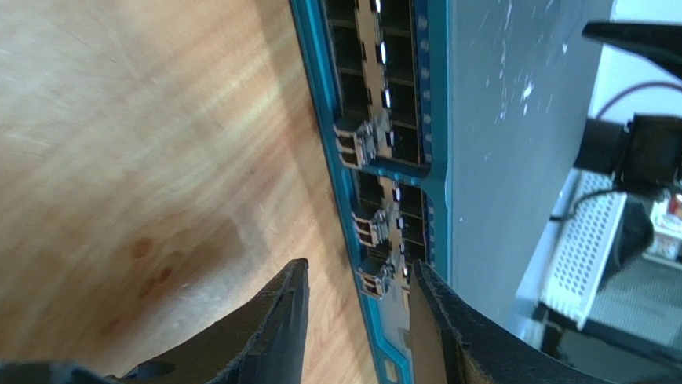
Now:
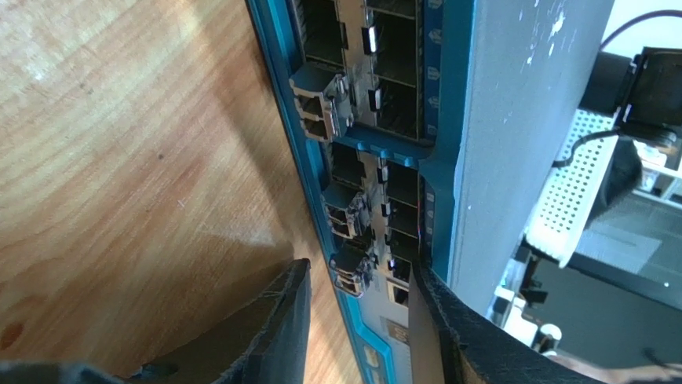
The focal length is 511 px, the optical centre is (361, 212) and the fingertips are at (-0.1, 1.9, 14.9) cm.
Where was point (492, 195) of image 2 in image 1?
[484, 218]
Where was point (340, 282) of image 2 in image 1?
[364, 286]
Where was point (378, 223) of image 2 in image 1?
[394, 235]
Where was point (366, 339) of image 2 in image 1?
[386, 352]
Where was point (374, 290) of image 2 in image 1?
[392, 300]
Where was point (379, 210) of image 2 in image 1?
[394, 224]
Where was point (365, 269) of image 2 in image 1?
[384, 275]
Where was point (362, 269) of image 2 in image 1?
[382, 274]
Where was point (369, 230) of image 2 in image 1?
[387, 242]
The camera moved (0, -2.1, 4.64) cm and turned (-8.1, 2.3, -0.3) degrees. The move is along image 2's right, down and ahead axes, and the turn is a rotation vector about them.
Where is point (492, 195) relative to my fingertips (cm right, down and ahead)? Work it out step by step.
Match in image 1: (484, 218)
Lens distortion: small
Without the rotation = (484, 218) rotated by (8.1, -2.3, 0.3) degrees = (464, 146)
Parallax in y = 146 - 195 = -49 px
Pixels from centre = 146 - 212 = -66 px
Depth = (focal length × move down - pixels from centre × move ahead) / parallax = (511 × (-2.1) - (-66) × 4.64) / (-49) = (-1073.1 - (-306.24)) / (-49) = -766.86 / (-49) = 15.7 cm
Right of the camera = (x - centre x) × depth / focal length = (492 - 361) × 15.7 / 511 = 4.0 cm
Down from the camera = (y - centre y) × depth / focal length = (195 - 212) × 15.7 / 511 = -0.5 cm
Offset = (right, down, depth) - fingertips = (4.0, -0.5, 15.7) - (-0.1, 1.9, 14.9) = (4.1, -2.4, 0.8) cm
Is that point where the fingertips would close? no
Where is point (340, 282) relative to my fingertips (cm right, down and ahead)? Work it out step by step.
Match in image 1: (364, 286)
Lens distortion: small
Without the rotation = (364, 286) rotated by (8.1, -2.3, 0.3) degrees = (343, 213)
Parallax in y = 213 - 282 = -69 px
Pixels from centre = 213 - 212 = 1 px
Depth = (focal length × move down - pixels from centre × move ahead) / parallax = (511 × (-2.1) - 1 × 4.64) / (-69) = (-1073.1 - 4.64) / (-69) = -1077.74 / (-69) = 15.6 cm
Right of the camera = (x - centre x) × depth / focal length = (340 - 361) × 15.6 / 511 = -0.6 cm
Down from the camera = (y - centre y) × depth / focal length = (282 - 212) × 15.6 / 511 = 2.1 cm
Offset = (right, down, depth) - fingertips = (-0.6, 2.1, 15.6) - (-0.1, 1.9, 14.9) = (-0.5, 0.2, 0.7) cm
Is that point where the fingertips would close? yes
